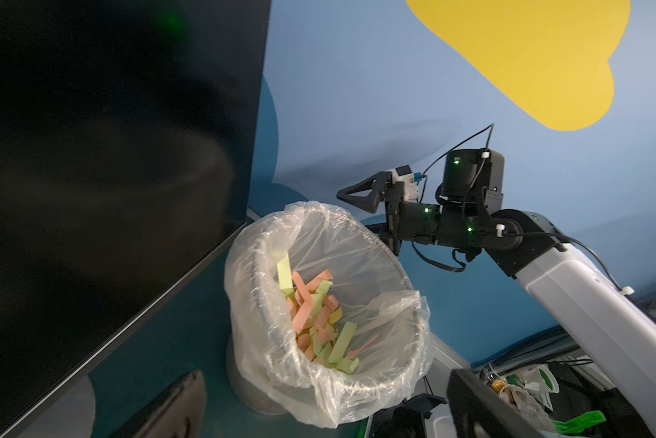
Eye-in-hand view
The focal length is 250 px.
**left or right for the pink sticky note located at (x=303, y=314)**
Confirmed: left.

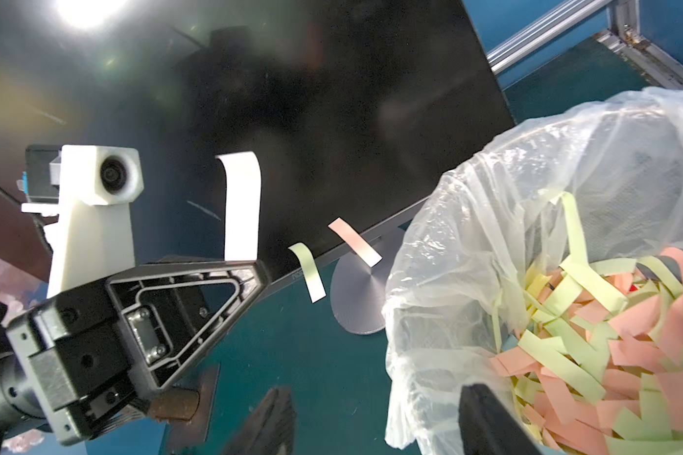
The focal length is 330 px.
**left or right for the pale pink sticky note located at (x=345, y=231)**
Confirmed: left.

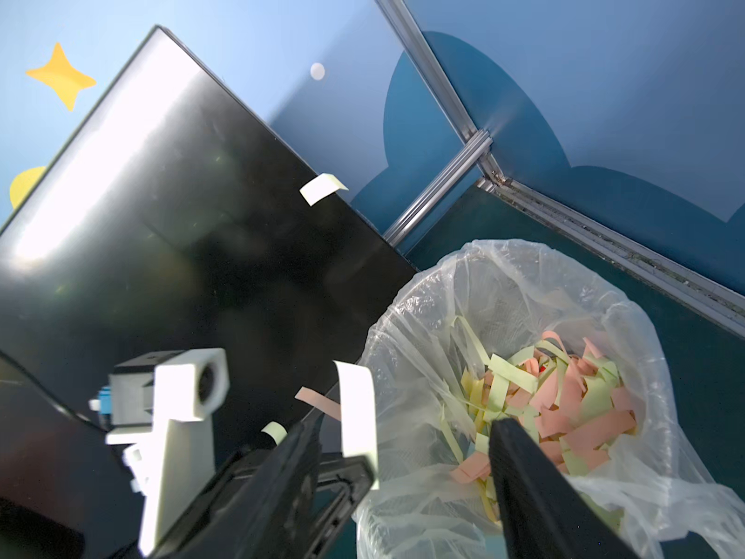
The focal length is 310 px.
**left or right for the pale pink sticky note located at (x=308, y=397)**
Confirmed: left.

